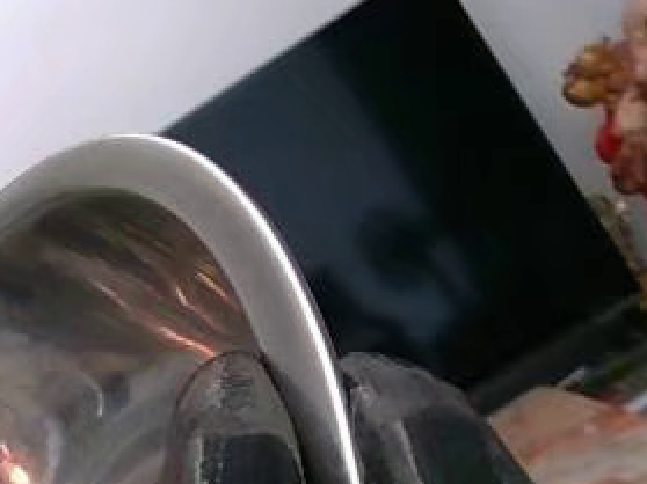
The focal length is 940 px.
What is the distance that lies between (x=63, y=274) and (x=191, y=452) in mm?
97

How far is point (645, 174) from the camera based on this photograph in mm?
1359

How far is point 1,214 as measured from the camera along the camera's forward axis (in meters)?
0.16

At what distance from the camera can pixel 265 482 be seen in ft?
0.22

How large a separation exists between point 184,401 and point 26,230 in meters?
0.09

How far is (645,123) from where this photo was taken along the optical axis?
1.32m

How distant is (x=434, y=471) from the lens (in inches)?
2.76

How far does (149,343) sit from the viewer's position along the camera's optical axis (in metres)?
0.16

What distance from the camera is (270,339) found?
9.1 centimetres

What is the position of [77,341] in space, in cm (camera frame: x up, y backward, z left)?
(-1.9, -16.9, 4.6)

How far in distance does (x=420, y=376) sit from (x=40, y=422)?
115mm

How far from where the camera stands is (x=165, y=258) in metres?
0.13

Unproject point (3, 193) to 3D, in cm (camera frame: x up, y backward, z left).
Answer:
(0.9, -16.4, 5.7)

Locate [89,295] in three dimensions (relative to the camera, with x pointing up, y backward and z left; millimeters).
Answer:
(-9, -161, 41)

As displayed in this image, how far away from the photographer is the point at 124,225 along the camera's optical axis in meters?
0.14
